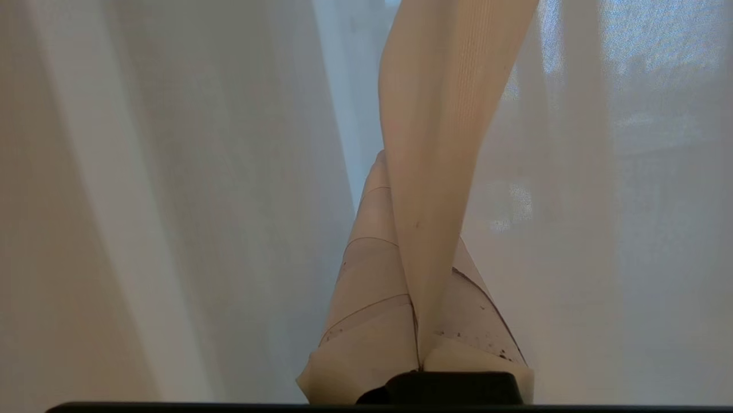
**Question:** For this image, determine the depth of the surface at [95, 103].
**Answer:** Approximately 33.5 cm.

